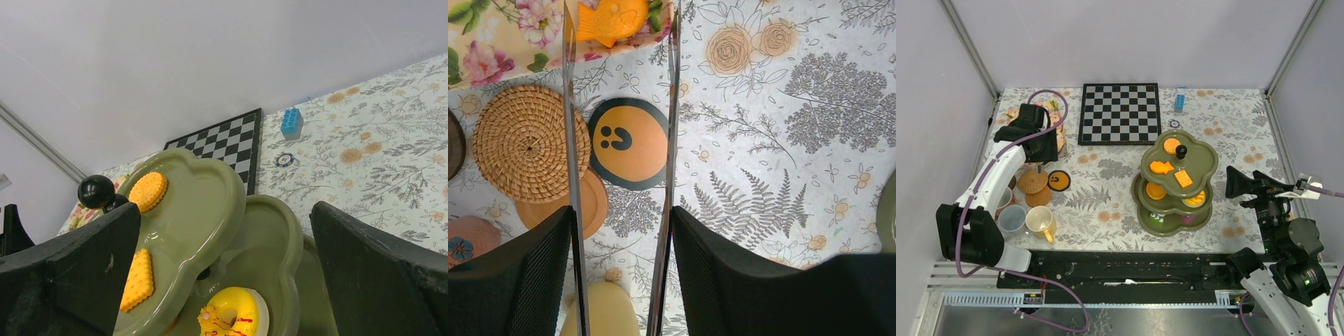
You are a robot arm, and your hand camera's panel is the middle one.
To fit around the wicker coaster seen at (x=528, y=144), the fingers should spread 3.3 in.
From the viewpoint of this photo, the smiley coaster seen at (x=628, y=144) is 11.1 in away.
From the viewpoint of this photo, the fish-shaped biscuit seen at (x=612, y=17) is 9.1 in away.
